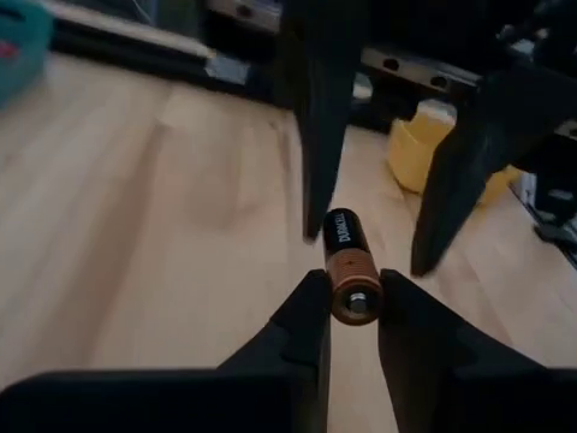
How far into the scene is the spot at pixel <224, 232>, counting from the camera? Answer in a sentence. The estimated depth of the spot at pixel <224, 232> from the camera is 31.7cm.
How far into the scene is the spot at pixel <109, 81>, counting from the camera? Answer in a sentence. The estimated depth of the spot at pixel <109, 81> from the camera is 46.7cm.
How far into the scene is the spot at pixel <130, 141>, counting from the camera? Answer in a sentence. The estimated depth of the spot at pixel <130, 141> from the camera is 38.3cm.
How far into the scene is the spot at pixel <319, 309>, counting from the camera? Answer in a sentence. The estimated depth of the spot at pixel <319, 309> from the camera is 7.7cm.
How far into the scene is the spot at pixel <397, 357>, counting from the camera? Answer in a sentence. The estimated depth of the spot at pixel <397, 357> from the camera is 8.1cm.
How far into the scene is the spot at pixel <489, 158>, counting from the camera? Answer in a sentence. The estimated depth of the spot at pixel <489, 158> from the camera is 12.6cm.
